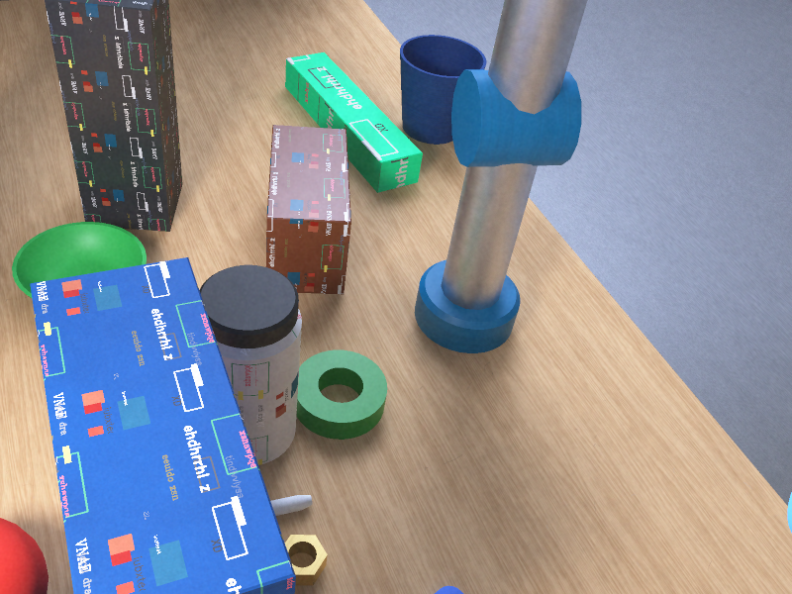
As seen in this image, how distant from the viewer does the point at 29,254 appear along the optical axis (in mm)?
627

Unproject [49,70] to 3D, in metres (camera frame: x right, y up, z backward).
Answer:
(-0.364, 0.238, -0.856)

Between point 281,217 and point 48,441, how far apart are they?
0.22 meters

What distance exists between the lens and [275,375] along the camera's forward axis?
47.8cm

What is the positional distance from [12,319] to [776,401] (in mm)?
1440

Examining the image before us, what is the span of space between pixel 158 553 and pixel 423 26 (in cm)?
251.4

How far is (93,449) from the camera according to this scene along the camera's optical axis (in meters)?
0.28

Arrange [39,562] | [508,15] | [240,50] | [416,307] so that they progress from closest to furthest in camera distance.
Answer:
[39,562], [508,15], [416,307], [240,50]

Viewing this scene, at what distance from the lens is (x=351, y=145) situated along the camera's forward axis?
0.79 metres

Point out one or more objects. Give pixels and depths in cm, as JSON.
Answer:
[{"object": "box", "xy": [120, 108], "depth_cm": 61.1}]

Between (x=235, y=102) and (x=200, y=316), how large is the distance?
567 mm

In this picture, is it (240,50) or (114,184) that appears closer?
(114,184)

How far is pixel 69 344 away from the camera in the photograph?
1.042ft

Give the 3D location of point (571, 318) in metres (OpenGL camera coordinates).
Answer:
(0.147, -0.018, -0.679)

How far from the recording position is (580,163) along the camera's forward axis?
2.12 m

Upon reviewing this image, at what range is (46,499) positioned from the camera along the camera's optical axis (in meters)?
0.50

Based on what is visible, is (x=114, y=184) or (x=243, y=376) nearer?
(x=243, y=376)

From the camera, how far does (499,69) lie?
49.3 cm
